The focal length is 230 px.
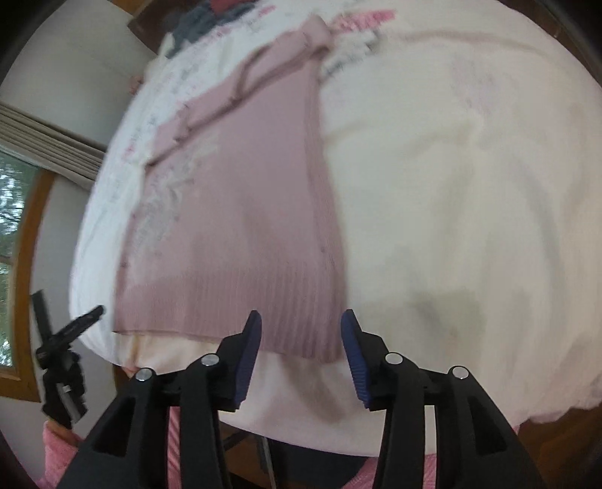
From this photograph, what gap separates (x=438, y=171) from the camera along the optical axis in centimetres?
14.3

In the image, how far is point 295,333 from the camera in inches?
6.86

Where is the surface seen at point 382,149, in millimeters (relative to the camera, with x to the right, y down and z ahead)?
(66, -87, 167)

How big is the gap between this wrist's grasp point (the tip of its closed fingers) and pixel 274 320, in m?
0.062

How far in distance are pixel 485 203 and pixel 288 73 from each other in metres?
0.299

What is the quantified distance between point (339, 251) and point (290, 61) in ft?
1.041

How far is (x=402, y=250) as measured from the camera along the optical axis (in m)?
0.150

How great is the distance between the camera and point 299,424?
0.161 m

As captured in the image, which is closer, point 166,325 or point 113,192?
point 166,325

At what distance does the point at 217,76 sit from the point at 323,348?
60.8 cm

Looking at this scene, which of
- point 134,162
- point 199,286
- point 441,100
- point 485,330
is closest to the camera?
point 485,330

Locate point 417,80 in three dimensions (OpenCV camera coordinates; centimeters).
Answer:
(11.7, -17.7, 15.9)

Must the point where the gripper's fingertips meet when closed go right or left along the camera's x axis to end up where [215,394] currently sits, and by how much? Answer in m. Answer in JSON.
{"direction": "left", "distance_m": 0.030}

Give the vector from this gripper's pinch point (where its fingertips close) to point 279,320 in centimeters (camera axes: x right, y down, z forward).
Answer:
(-1.9, 1.6, 5.2)

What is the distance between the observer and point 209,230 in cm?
24.3

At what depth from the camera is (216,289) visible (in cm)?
22.0

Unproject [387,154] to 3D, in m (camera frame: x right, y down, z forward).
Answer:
(0.070, -0.082, 0.164)

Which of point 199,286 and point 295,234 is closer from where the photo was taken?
point 295,234

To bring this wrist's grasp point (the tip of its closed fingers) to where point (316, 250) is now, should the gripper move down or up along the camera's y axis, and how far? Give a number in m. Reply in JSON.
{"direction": "up", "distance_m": 0.041}

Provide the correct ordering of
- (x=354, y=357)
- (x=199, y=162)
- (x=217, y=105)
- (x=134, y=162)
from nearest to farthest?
1. (x=354, y=357)
2. (x=199, y=162)
3. (x=217, y=105)
4. (x=134, y=162)

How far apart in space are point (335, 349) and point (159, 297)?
23.8 cm

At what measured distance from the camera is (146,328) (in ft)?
0.892

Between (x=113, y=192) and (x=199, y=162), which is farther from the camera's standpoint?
(x=113, y=192)

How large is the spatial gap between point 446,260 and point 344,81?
0.215m

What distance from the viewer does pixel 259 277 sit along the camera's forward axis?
19.7 centimetres

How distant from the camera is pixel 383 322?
14.9cm

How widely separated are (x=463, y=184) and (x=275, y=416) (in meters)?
0.249
